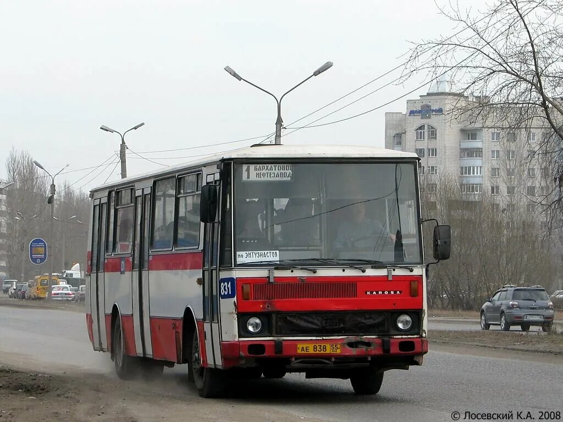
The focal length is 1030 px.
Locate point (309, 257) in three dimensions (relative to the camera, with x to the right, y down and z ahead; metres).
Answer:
(0.30, 0.51, 11.21)

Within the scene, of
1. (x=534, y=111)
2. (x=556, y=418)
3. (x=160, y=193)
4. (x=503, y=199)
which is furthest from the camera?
(x=503, y=199)

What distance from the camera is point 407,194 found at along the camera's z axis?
1170 cm

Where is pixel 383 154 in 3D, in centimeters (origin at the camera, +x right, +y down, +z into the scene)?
(116, -64, 1171)

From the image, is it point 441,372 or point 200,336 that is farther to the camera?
point 441,372

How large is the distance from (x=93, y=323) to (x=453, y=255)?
1451 inches

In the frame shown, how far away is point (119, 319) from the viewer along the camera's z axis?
51.8 feet

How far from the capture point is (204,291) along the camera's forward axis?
11.8 m

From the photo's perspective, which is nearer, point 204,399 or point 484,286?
point 204,399

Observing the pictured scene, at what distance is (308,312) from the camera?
36.4 feet

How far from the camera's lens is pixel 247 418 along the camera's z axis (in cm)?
966

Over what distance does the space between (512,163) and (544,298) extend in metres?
48.2

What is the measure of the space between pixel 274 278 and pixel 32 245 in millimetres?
40962

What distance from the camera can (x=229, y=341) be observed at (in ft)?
36.2

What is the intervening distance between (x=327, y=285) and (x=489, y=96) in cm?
1159

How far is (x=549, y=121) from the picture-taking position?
21781mm

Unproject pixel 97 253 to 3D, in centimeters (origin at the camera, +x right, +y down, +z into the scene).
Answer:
(-308, 71, 1709)

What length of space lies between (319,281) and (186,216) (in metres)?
2.37

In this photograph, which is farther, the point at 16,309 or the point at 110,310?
the point at 16,309

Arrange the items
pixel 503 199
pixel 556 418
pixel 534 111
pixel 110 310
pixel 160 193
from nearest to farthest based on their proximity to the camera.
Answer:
1. pixel 556 418
2. pixel 160 193
3. pixel 110 310
4. pixel 534 111
5. pixel 503 199

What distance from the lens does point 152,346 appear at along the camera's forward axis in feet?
46.0

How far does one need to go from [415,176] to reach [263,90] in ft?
80.0

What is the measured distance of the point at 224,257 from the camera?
1128cm
